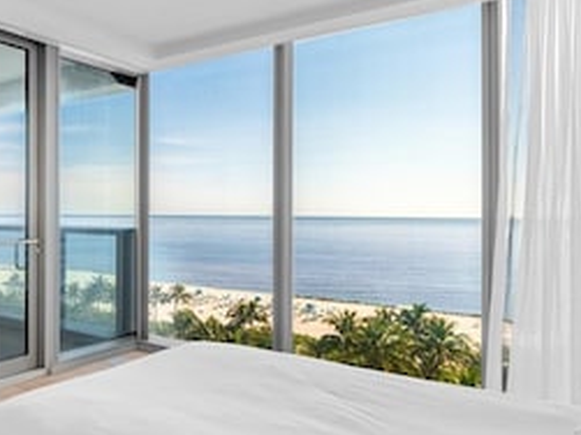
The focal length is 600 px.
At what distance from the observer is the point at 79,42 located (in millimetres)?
4035

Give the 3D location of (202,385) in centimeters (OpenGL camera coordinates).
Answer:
(-32, -60, -209)

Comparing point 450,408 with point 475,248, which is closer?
point 450,408

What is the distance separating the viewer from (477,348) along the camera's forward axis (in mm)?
4164

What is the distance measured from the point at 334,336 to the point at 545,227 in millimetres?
1583

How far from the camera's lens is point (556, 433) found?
6.27 feet

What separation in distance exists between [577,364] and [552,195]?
88cm

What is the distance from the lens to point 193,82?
517 centimetres

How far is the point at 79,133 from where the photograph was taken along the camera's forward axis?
15.0 feet

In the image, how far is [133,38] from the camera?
4.46m

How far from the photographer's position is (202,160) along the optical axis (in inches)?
202

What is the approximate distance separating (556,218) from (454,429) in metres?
2.06

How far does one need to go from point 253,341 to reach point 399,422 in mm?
3017

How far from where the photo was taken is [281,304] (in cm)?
461

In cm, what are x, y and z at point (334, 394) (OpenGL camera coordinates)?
(13, -62, -214)

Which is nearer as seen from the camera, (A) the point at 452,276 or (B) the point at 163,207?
(A) the point at 452,276

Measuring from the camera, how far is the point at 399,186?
14.8 ft

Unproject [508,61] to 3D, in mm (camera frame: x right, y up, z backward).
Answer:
(1123, 854, -3967)

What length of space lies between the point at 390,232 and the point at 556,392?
1.43 m

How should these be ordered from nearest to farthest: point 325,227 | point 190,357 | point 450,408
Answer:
point 450,408
point 190,357
point 325,227

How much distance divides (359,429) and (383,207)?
284 cm

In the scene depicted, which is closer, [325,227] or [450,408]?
[450,408]

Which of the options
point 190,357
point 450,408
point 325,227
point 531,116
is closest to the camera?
point 450,408
